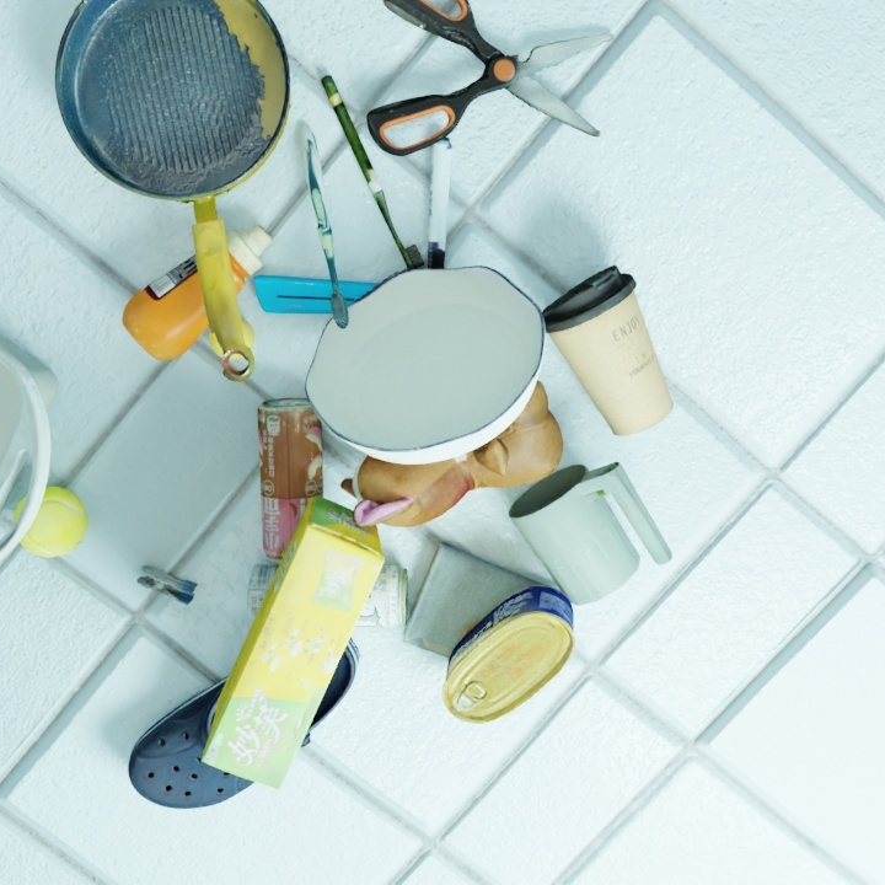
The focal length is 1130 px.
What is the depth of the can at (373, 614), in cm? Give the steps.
Edge pixels: (247, 594), (406, 596)
Actual size ≈ 14.9 cm
Size in pixels = √((406 - 247)² + (596 - 594)²) = 159 px
Depth = focal length · actual size / size in pixels = 1130 · 14.9 / 159 = 105.9 cm
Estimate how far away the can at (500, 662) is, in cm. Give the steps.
Edge pixels: (447, 709), (571, 602)
Actual size ≈ 14.9 cm
Size in pixels = √((571 - 447)² + (709 - 602)²) = 164 px
Depth = focal length · actual size / size in pixels = 1130 · 14.9 / 164 = 102.7 cm
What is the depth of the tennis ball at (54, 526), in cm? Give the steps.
Edge pixels: (72, 492), (41, 557)
Actual size ≈ 6.6 cm
Size in pixels = √((72 - 41)² + (557 - 492)²) = 72 px
Depth = focal length · actual size / size in pixels = 1130 · 6.6 / 72 = 103.6 cm
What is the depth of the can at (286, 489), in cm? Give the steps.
Edge pixels: (275, 399), (281, 558)
Actual size ≈ 14.6 cm
Size in pixels = √((281 - 275)² + (558 - 399)²) = 159 px
Depth = focal length · actual size / size in pixels = 1130 · 14.6 / 159 = 103.8 cm
